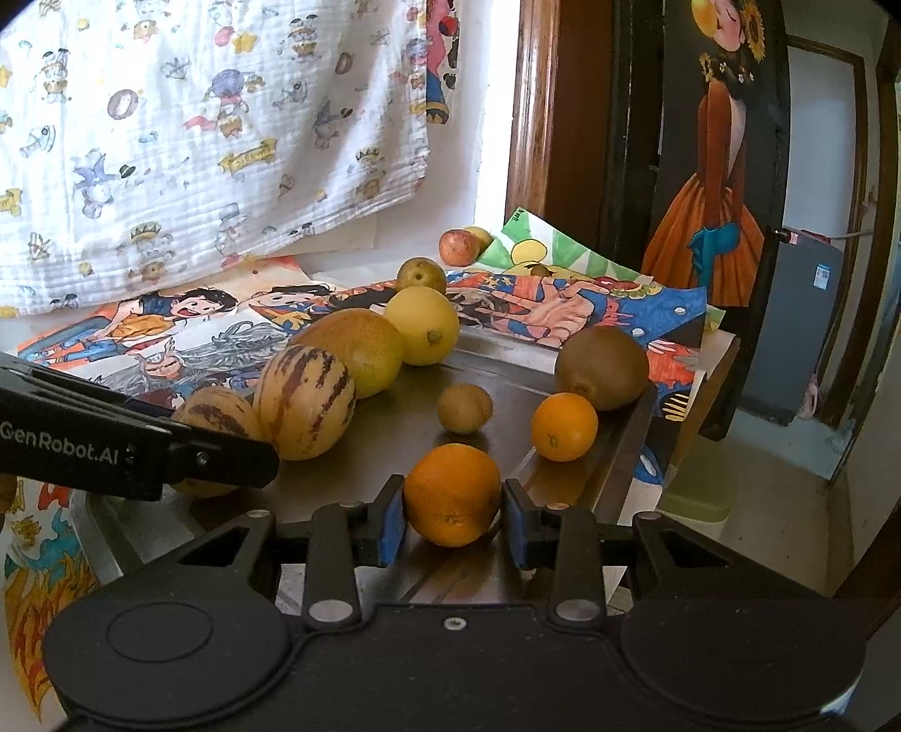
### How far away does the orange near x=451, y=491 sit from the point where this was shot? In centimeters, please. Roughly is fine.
approx. 12cm

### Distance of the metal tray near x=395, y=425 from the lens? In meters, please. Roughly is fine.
approx. 0.23m

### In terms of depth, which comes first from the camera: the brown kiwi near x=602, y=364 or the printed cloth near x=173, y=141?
the brown kiwi

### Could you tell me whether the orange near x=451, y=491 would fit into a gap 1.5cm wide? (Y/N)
N

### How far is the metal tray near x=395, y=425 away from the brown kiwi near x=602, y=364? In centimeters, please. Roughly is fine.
approx. 12cm

